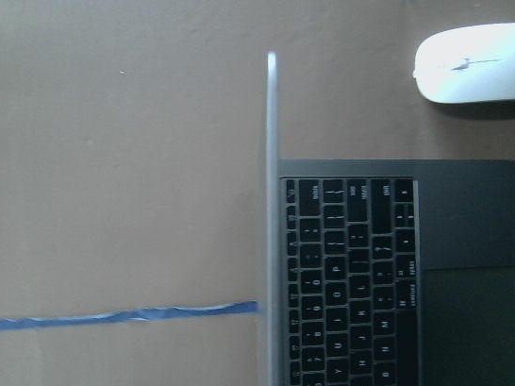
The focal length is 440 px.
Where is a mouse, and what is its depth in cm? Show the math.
Position in the image: (474, 63)
Edge pixels: (472, 25), (476, 102)
Span in pixels = √((476 - 472)² + (102 - 25)²) = 77 px
True span ≈ 5.9 cm
Distance = focal length × true span / span in pixels = 440 × 5.9 / 77 = 33.7 cm
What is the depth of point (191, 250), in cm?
35.1
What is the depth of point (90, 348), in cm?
35.1
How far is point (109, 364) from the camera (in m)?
0.351
